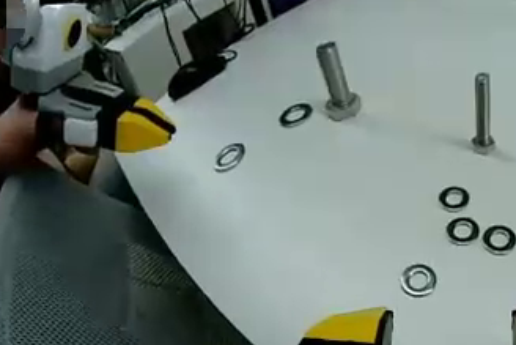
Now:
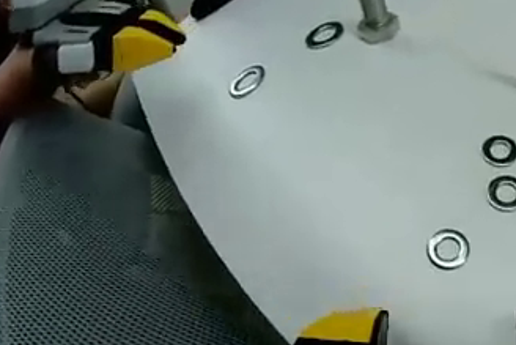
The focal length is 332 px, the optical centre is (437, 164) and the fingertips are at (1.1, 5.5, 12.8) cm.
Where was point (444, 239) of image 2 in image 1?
[414, 273]
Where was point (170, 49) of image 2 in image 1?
[166, 137]
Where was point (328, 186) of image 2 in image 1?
[309, 240]
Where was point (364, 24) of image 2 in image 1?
[331, 104]
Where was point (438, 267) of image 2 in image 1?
[410, 295]
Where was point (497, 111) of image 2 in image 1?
[449, 167]
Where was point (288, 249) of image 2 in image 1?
[277, 294]
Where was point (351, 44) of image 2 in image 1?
[320, 122]
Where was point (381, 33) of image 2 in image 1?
[346, 111]
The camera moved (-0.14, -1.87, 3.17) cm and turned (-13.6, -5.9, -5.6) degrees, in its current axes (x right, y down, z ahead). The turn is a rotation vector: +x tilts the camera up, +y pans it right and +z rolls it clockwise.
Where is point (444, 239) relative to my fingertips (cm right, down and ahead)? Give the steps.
Same point in image 1: (414, 273)
Lens distortion: too large to triangulate
Depth ≈ 15.4 cm
Right of the camera = (x - centre x) × depth / focal length = (444 - 437) × 15.4 / 332 = 0.3 cm
Down from the camera = (y - centre y) × depth / focal length = (239 - 164) × 15.4 / 332 = 3.5 cm
From the fingertips = (right, down, depth) - fingertips = (0.3, 3.5, 15.4) - (1.1, 5.5, 12.8) = (-0.8, -2.0, 2.6) cm
Between the fingers? no
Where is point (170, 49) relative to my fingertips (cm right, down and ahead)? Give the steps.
Same point in image 1: (166, 137)
Lens distortion: significant, but it mostly cancels in the depth
With the camera's turn undone = (166, 137) rotated by (13.6, 5.9, 5.6) degrees = (213, 35)
Disparity in x = 213 - 170 = 43 px
Pixels from centre = 213 - 437 = -224 px
Depth = (focal length × move right - pixels from centre × move ahead) / disparity = (332 × (-0.14) - (-224) × 3.17) / 43 = (-46.48 - (-710.08)) / 43 = 663.6 / 43 = 15.4 cm
Right of the camera ≈ -17.4 cm
Down from the camera ≈ -7.5 cm
From the fingertips = (right, down, depth) - fingertips = (-17.4, -7.5, 15.4) - (1.1, 5.5, 12.8) = (-18.5, -13.0, 2.6) cm
Between the fingers? no
